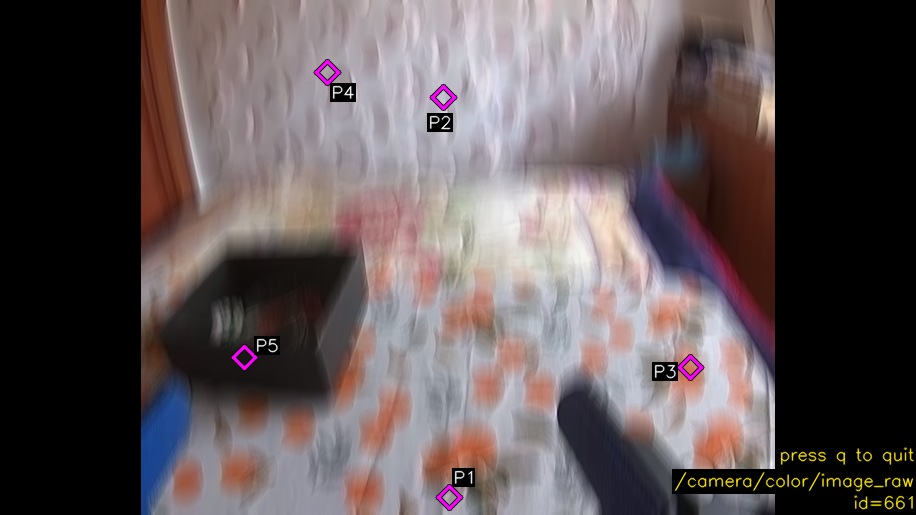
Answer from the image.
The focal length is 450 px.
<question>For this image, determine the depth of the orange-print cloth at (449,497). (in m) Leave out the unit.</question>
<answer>0.22</answer>
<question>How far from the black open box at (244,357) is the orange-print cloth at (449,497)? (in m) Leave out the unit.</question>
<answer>0.15</answer>
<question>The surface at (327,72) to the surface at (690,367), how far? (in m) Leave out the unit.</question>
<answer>2.08</answer>
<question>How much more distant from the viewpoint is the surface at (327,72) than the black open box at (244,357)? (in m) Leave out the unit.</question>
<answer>1.71</answer>
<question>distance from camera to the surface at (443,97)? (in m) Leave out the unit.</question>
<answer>2.04</answer>
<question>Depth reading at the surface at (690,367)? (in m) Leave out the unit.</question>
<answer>0.30</answer>
